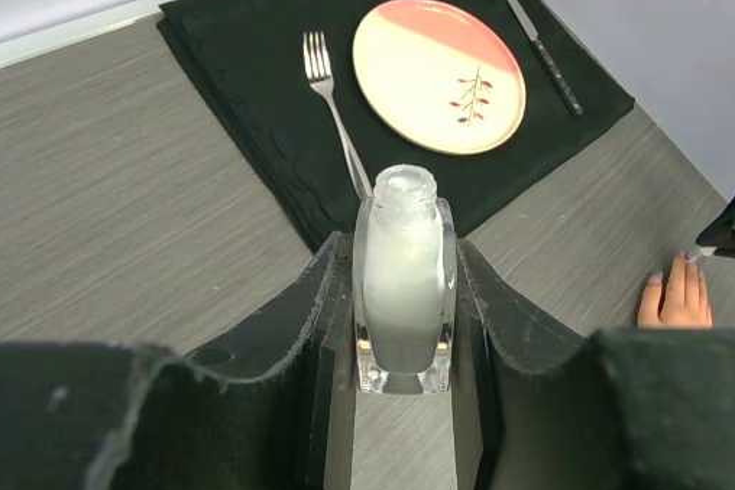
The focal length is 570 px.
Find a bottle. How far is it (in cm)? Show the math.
Pixel: (405, 234)
Edge pixels: (405, 165), (405, 392)
Span in the image = 392 − 165 = 227 px
True span ≈ 4.9 cm
Distance = focal length × true span ÷ span in the image = 570 × 4.9 ÷ 227 = 12.3 cm
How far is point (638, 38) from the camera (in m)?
0.77
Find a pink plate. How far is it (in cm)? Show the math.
Pixel: (440, 78)
Edge pixels: (356, 30), (520, 122)
Span in the image = √((520 − 356)² + (122 − 30)²) = 188 px
True span ≈ 20.9 cm
Distance = focal length × true span ÷ span in the image = 570 × 20.9 ÷ 188 = 63.4 cm
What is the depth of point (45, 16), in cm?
51.8
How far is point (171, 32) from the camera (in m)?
0.55
